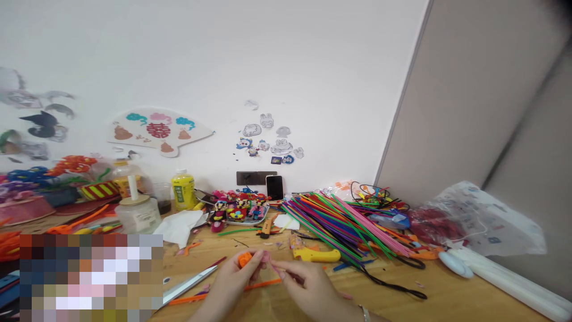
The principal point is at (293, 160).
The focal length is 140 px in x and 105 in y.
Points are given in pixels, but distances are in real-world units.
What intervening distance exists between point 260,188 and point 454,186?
2.211 feet

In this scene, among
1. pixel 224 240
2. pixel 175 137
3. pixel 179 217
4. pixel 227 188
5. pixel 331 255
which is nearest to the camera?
pixel 331 255

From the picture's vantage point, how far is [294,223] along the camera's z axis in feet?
1.55

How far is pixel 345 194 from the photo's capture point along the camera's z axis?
64.3 cm

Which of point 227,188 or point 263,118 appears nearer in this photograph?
point 263,118

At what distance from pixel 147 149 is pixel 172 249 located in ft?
1.47

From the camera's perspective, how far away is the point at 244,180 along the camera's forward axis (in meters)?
0.61

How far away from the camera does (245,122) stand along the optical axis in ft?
1.80

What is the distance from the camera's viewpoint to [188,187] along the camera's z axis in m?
0.51

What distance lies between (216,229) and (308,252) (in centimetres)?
27.6

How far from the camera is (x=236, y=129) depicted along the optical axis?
0.55 metres

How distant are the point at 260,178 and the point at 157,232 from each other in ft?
1.21

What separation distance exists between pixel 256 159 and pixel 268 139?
0.12m

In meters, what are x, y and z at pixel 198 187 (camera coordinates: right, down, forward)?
(-0.408, 0.153, 0.610)

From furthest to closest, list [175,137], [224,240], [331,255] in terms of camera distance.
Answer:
1. [175,137]
2. [224,240]
3. [331,255]

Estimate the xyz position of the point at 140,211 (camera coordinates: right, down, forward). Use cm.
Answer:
(-41.4, 18.4, 38.3)

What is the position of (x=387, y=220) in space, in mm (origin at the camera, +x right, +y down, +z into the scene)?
(315, 270, 481)

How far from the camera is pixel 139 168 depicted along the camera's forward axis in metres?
0.54

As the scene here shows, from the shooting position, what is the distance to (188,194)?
0.52 m

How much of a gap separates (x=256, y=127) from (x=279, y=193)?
42.2cm

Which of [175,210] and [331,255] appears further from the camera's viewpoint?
[175,210]

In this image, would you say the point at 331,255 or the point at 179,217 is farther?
the point at 179,217

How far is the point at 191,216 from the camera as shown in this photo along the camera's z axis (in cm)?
46.2
